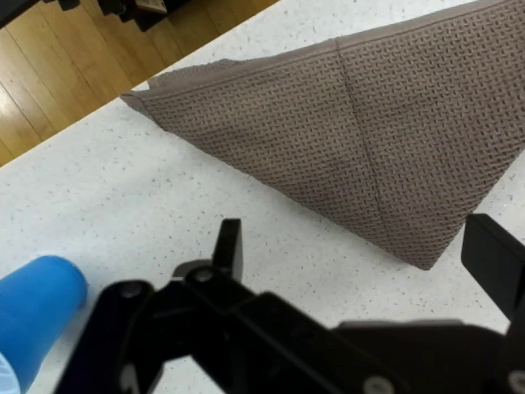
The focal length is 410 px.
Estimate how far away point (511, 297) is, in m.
0.127
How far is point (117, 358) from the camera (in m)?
0.083
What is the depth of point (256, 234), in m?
0.342
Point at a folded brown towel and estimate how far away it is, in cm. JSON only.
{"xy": [362, 123], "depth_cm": 28.6}
